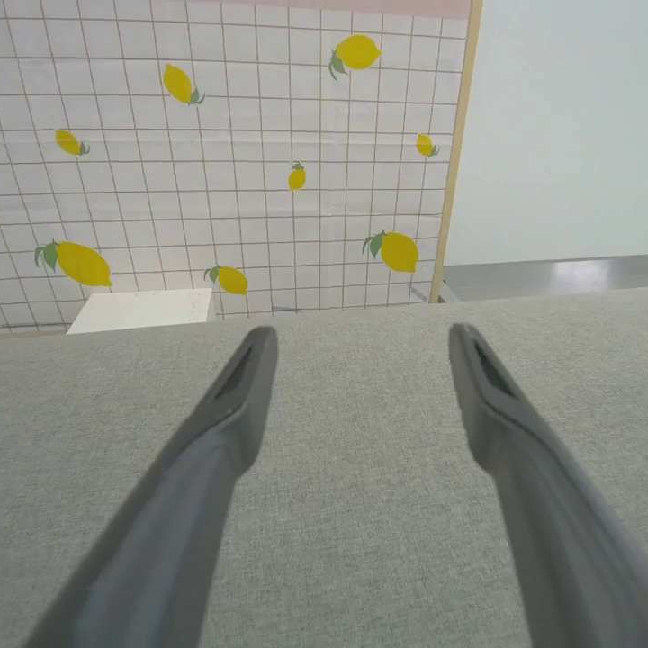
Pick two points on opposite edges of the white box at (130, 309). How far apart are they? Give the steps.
Real size ≈ 23.1 cm
Opposite edges: (78, 314), (210, 302)
Size in pixels = √((210 - 78)² + (314 - 302)²) = 133 px
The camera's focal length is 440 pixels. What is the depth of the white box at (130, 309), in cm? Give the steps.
Depth = focal length · real size / size in pixels = 440 · 23.1 / 133 = 76.4 cm
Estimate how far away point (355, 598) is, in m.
0.182
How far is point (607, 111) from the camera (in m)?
1.019
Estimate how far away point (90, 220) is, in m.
0.774
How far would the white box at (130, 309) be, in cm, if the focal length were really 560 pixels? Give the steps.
Depth = focal length · real size / size in pixels = 560 · 23.1 / 133 = 97.3 cm
